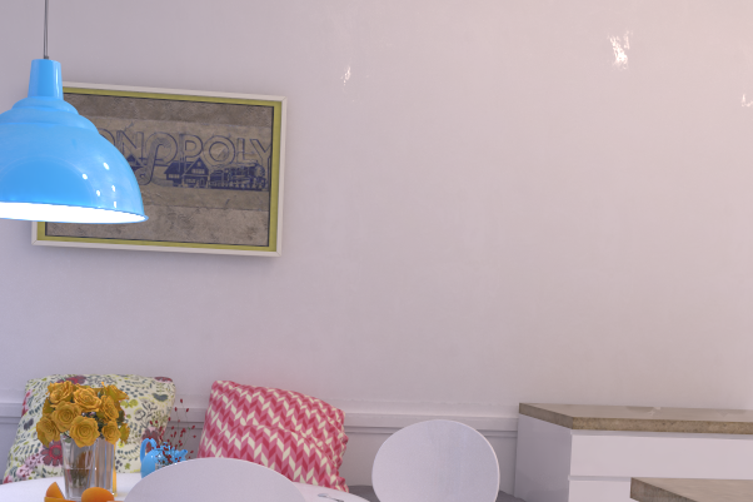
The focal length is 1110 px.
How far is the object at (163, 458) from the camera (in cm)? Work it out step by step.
Opposite edges: (139, 457), (187, 456)
Actual size ≈ 14.1 cm
Size in the image = √((187 − 139)² + (457 − 456)²) = 48 px
Distance = focal length × actual size ÷ size in the image = 1110 × 14.1 ÷ 48 = 326.1 cm
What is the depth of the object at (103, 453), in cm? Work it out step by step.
Opposite edges: (112, 420), (109, 491)
Actual size ≈ 20.2 cm
Size in the image = √((112 − 109)² + (491 − 420)²) = 71 px
Distance = focal length × actual size ÷ size in the image = 1110 × 20.2 ÷ 71 = 315.8 cm
